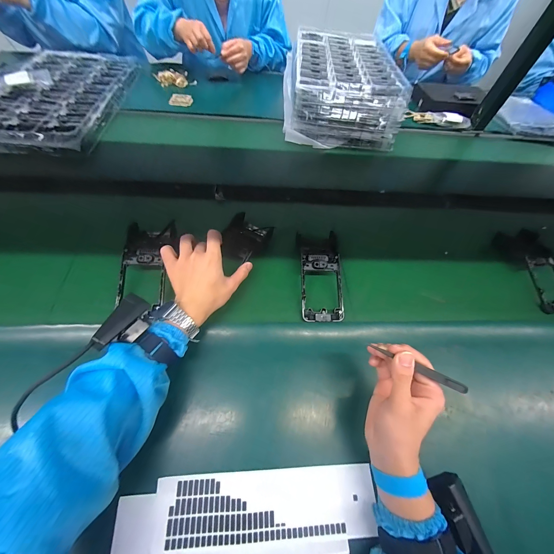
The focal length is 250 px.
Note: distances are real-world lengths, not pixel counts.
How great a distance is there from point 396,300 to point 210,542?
424 millimetres

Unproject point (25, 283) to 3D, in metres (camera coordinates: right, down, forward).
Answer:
(-0.615, 0.015, 0.605)

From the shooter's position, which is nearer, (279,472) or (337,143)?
(279,472)

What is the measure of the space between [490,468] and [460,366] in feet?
0.43

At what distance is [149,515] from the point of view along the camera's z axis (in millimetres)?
287

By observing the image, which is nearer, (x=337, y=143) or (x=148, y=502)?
(x=148, y=502)

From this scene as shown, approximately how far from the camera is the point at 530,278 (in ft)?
1.61

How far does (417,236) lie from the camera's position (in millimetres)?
545

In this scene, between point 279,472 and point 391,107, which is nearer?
point 279,472

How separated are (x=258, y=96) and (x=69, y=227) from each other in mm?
848

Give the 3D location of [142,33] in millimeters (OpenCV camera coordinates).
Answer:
(-447, -806, 822)

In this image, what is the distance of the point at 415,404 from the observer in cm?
27.2

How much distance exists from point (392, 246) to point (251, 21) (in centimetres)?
95.6

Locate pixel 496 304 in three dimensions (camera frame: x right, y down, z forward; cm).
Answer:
(41.4, 5.2, 46.9)

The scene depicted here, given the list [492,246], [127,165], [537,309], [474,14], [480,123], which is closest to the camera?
[537,309]

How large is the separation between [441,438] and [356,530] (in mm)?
167

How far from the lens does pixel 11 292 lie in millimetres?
592

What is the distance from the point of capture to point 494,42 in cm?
95.0

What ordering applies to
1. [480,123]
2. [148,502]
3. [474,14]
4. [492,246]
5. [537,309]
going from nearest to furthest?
[148,502] < [537,309] < [492,246] < [480,123] < [474,14]

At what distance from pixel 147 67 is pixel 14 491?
1.39m

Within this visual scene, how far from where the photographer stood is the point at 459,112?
799mm

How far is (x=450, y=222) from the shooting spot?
559mm

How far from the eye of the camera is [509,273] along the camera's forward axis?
1.643 feet
